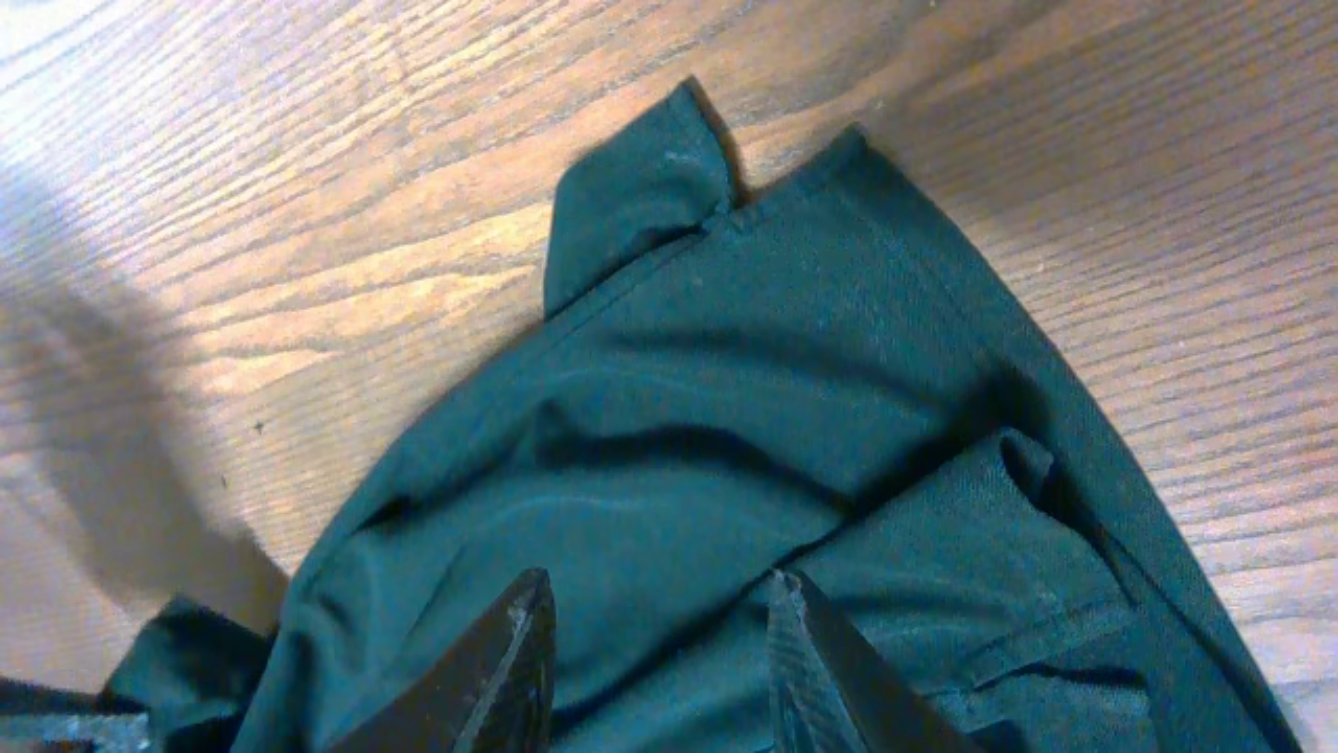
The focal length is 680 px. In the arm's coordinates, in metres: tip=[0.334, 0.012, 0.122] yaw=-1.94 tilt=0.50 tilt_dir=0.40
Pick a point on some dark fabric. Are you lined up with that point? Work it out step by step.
Dark fabric: at (787, 398)
Going straight down, the gripper lands at: (810, 456)
Gap right in the picture ≈ -0.008 m
Gap up in the picture ≈ 0.018 m
Picture right, in the arm's axes = (cos(yaw), sin(yaw)) = (cos(-1.94), sin(-1.94)) = (-0.361, -0.933)
Picture up, in the arm's axes = (-sin(yaw), cos(yaw)) = (0.933, -0.361)
Move = gap right × picture right + gap up × picture up = -0.008 × (-0.361, -0.933) + 0.018 × (0.933, -0.361) = (0.020, 0.001) m
Goal = tip + move = (0.334, 0.012) + (0.020, 0.001) = (0.354, 0.013) m
Distance to move = √(0.020² + 0.001²) = 0.02002 m
Lined up (within 0.02 m)? 0.02002 ≥ 0.02, so no
